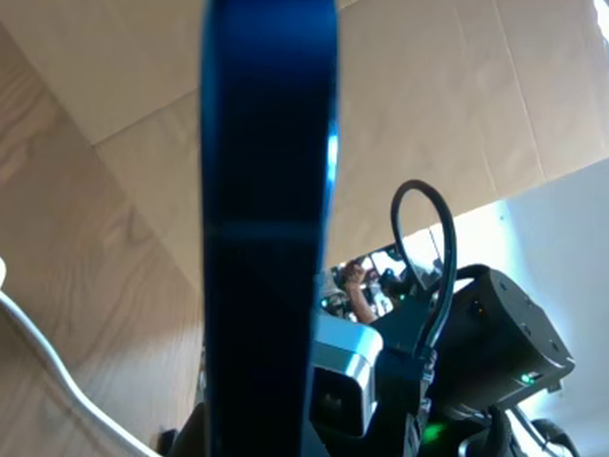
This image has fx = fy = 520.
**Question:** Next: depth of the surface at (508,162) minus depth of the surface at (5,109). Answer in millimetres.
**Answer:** ~220 mm

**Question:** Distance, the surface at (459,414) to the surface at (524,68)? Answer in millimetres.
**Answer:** ~690 mm

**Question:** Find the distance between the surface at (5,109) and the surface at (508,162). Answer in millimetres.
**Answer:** ~776 mm

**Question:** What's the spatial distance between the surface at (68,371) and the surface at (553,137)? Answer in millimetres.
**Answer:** ~799 mm

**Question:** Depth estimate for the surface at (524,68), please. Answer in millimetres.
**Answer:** ~818 mm

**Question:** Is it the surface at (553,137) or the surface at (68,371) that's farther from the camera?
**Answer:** the surface at (553,137)

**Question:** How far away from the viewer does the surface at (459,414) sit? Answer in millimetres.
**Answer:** ~266 mm

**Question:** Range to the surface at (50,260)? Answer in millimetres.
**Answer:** ~636 mm

